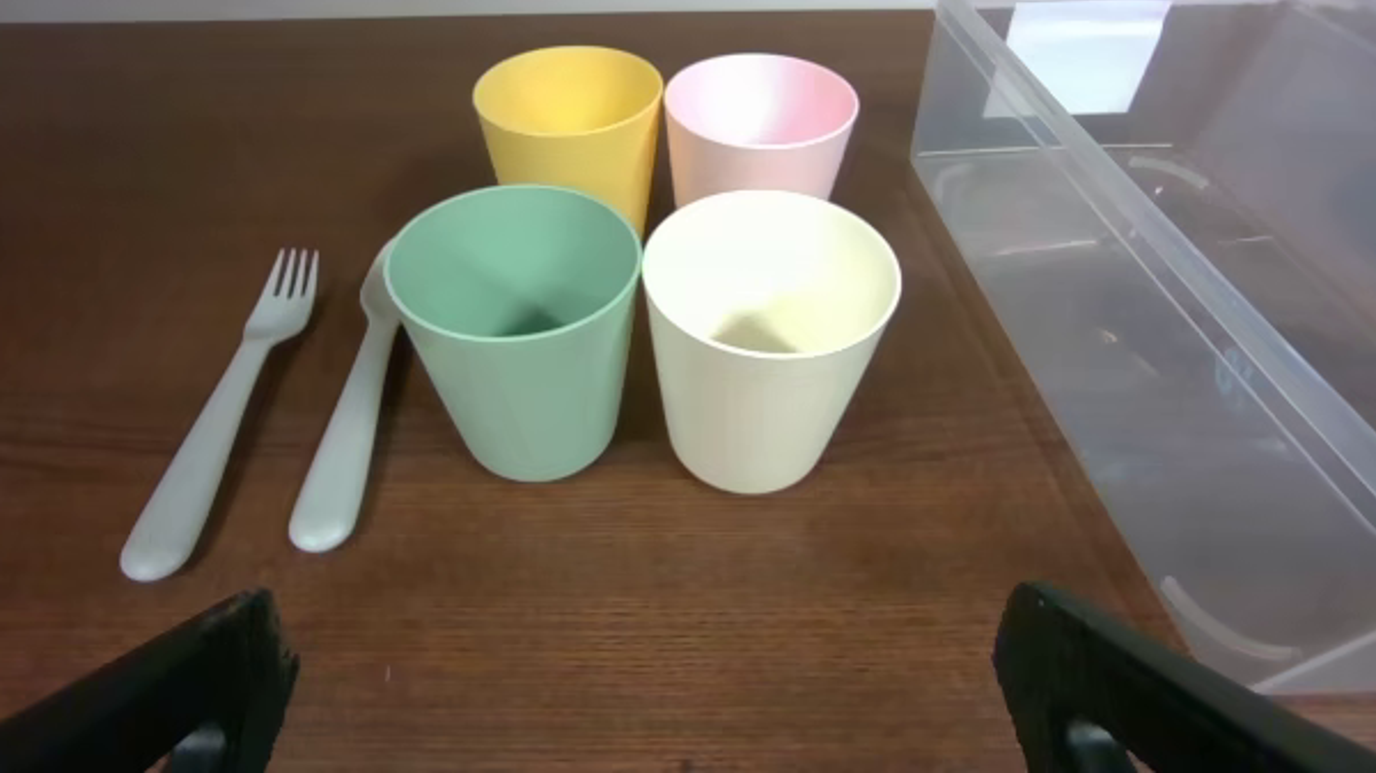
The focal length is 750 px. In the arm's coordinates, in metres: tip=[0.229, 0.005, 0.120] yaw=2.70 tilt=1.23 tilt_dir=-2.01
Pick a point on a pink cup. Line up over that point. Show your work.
Pink cup: pixel (757, 106)
Spot straight below the gripper: below the image
Gap right in the image ≈ 0.047 m
Gap up in the image ≈ 0.269 m
Image right, in the arm's axes = (cos(yaw), sin(yaw)) = (cos(2.70), sin(2.70)) = (-0.904, 0.427)
Image up, in the arm's axes = (-sin(yaw), cos(yaw)) = (-0.427, -0.904)
Move = gap right × image right + gap up × image up = 0.047 × (-0.904, 0.427) + 0.269 × (-0.427, -0.904) = (-0.157, -0.223) m
New position = tip + move = (0.229, 0.005) + (-0.157, -0.223) = (0.072, -0.218) m
Distance to move = √((-0.157)² + (-0.223)²) = 0.273 m
Already lined up (within 0.02 m)? 0.273 ≥ 0.02, so no
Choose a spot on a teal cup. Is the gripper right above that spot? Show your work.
Teal cup: pixel (514, 260)
Spot straight below the gripper: below the image
Gap right in the image ≈ -0.049 m
Gap up in the image ≈ 0.172 m
Image right, in the arm's axes = (cos(yaw), sin(yaw)) = (cos(2.70), sin(2.70)) = (-0.904, 0.427)
Image up, in the arm's axes = (-sin(yaw), cos(yaw)) = (-0.427, -0.904)
Move = gap right × image right + gap up × image up = -0.049 × (-0.904, 0.427) + 0.172 × (-0.427, -0.904) = (-0.029, -0.176) m
New position = tip + move = (0.229, 0.005) + (-0.029, -0.176) = (0.200, -0.171) m
Distance to move = √((-0.029)² + (-0.176)²) = 0.178 m
Lined up (within 0.02 m)? 0.178 ≥ 0.02, so no
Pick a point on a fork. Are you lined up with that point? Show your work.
Fork: pixel (173, 519)
Spot straight below the gripper: below the image
Gap right in the image ≈ -0.163 m
Gap up in the image ≈ 0.095 m
Image right, in the arm's axes = (cos(yaw), sin(yaw)) = (cos(2.70), sin(2.70)) = (-0.904, 0.427)
Image up, in the arm's axes = (-sin(yaw), cos(yaw)) = (-0.427, -0.904)
Move = gap right × image right + gap up × image up = -0.163 × (-0.904, 0.427) + 0.095 × (-0.427, -0.904) = (0.107, -0.155) m
New position = tip + move = (0.229, 0.005) + (0.107, -0.155) = (0.336, -0.150) m
Distance to move = √(0.107² + (-0.155)²) = 0.188 m
Lined up (within 0.02 m)? 0.188 ≥ 0.02, so no
